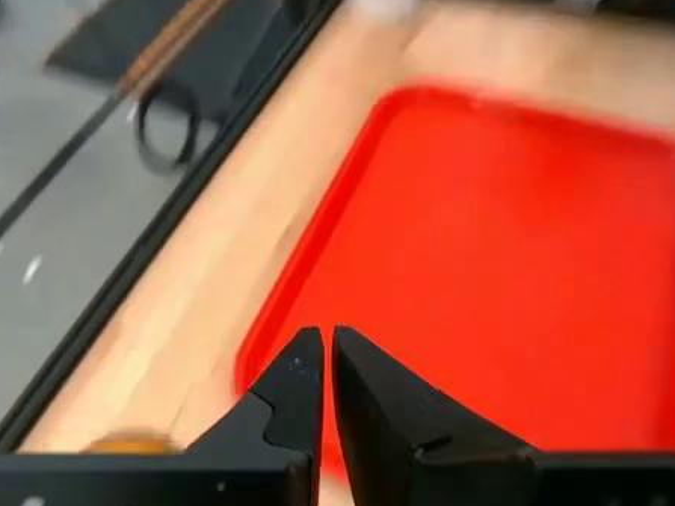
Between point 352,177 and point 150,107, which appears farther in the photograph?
point 150,107

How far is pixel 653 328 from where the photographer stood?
17.74 inches

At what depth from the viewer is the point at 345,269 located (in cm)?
49.3

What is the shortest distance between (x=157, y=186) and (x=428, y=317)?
1.50 meters

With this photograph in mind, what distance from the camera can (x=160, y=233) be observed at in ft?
1.68

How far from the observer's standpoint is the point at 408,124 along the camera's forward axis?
23.07 inches

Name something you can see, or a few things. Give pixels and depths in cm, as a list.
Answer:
- tray (511, 271): 48.5 cm

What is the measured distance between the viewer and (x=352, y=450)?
89 millimetres

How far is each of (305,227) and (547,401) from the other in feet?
0.90

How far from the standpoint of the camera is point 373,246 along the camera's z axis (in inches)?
19.87

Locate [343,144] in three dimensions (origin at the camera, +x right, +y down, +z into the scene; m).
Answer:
(0.005, -0.127, 0.577)

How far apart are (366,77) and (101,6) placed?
217.4 centimetres

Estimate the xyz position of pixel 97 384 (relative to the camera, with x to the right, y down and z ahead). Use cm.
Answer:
(-22.8, 12.5, 44.1)

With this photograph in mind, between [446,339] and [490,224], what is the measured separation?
134 millimetres

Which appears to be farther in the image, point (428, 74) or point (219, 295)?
point (428, 74)

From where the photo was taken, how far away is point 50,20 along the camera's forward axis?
2.28m

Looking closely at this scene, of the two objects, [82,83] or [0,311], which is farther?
[82,83]

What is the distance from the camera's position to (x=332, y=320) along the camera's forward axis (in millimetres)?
466
